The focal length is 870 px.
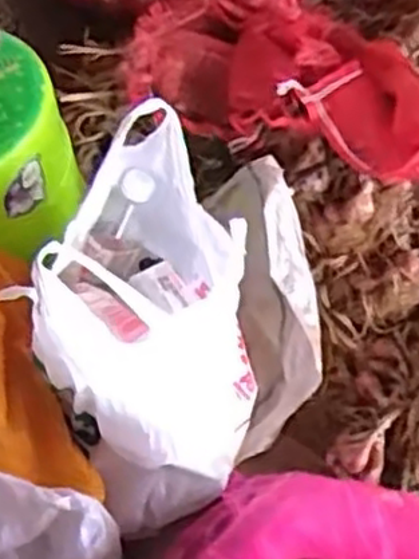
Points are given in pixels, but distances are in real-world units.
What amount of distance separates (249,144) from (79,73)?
0.892ft

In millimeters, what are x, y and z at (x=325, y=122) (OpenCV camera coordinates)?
(131, -177, 1012)

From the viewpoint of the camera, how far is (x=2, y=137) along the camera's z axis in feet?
2.809

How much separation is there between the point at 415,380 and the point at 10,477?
1.507ft

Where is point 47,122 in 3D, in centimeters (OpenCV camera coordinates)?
(-16.9, -16.3, 90.6)

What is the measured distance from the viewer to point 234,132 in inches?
41.16

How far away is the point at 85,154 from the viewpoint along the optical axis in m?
1.141

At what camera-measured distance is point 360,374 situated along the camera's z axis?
1.000 metres

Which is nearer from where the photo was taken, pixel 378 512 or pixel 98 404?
pixel 378 512

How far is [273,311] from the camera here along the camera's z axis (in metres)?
1.025

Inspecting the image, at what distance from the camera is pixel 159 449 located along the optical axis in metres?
0.758

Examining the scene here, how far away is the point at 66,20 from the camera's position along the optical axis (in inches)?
51.84

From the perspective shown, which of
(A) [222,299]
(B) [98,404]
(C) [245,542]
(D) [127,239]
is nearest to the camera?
(C) [245,542]

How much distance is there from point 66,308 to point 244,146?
0.412 meters

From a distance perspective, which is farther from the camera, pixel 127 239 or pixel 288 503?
pixel 127 239

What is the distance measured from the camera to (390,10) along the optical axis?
4.021ft

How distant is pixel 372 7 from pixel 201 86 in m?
0.304

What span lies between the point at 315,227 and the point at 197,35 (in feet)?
1.031

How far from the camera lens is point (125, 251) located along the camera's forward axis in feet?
2.981

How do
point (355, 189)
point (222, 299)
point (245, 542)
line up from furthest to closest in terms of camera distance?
1. point (355, 189)
2. point (222, 299)
3. point (245, 542)

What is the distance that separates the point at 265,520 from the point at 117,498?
0.849 ft

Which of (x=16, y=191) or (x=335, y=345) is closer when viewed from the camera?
(x=16, y=191)

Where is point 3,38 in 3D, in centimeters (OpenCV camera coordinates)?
(-21.8, -25.4, 91.9)
